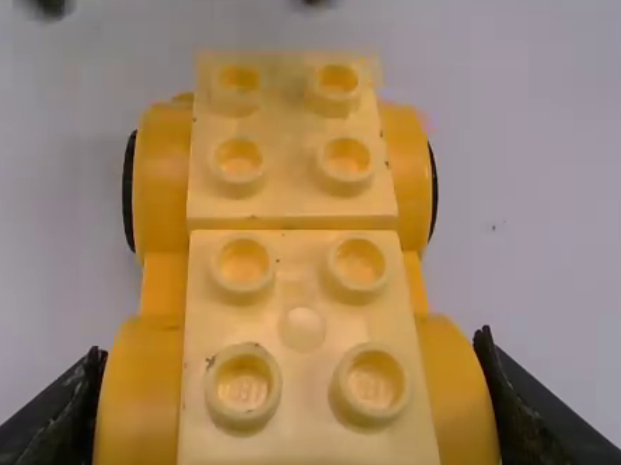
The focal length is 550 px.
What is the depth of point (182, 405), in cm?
6.8
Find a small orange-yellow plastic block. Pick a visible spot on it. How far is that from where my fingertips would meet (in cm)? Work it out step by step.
Where the fingertips would meet: at (274, 381), depth ≈ 9.5 cm
Small orange-yellow plastic block: at (304, 419), depth ≈ 6.7 cm
Ahead = object depth - fingertip depth = 6.7 - 9.5 = -2.8 cm
Right of the fingertips ≈ 0.4 cm
Down from the fingertips ≈ -0.5 cm
Distance = √(ahead² + right² + down²) = √((-2.8)² + 0.4² + (-0.5)²) = 2.9 cm
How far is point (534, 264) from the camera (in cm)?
12.7
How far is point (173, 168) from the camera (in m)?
0.094
